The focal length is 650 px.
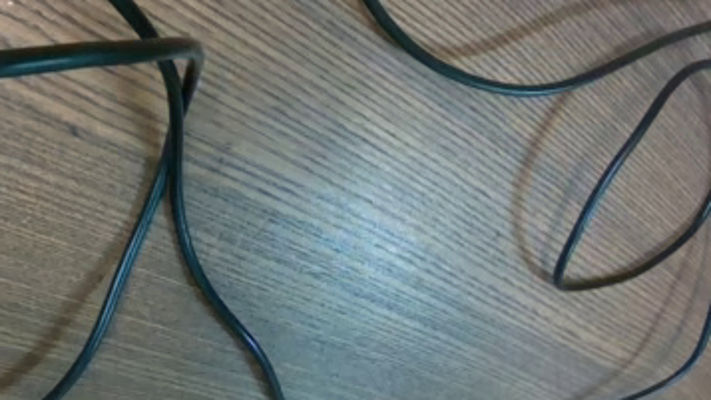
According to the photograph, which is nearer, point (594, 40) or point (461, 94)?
point (461, 94)

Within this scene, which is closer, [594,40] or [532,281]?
[594,40]

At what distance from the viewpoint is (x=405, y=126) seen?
0.21 meters

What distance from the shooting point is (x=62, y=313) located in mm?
167

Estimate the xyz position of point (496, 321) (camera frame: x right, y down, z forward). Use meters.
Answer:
(0.056, 0.049, 0.268)

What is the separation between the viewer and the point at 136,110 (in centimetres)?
16.2

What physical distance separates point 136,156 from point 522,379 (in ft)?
0.66

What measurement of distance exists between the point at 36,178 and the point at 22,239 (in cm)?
1.7

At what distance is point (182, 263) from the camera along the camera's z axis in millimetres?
183

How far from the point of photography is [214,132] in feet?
0.58

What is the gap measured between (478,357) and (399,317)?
5.2 centimetres

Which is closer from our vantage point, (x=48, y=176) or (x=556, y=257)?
(x=48, y=176)

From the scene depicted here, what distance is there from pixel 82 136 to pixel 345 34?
3.10 inches

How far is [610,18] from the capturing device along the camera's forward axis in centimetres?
24.4

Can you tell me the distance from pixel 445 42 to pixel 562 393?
18.4cm

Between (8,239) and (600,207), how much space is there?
222mm

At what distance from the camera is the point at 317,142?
0.640ft

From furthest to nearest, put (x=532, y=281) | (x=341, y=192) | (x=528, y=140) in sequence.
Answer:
(x=532, y=281), (x=528, y=140), (x=341, y=192)

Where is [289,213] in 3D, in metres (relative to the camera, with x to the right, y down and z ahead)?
(-0.020, 0.004, 0.198)

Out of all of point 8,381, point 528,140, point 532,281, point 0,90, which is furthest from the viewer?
point 532,281

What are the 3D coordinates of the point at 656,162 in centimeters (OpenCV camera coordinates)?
(11.9, -1.4, 28.5)

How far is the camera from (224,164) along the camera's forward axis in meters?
0.18

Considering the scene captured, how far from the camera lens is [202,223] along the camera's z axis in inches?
7.19
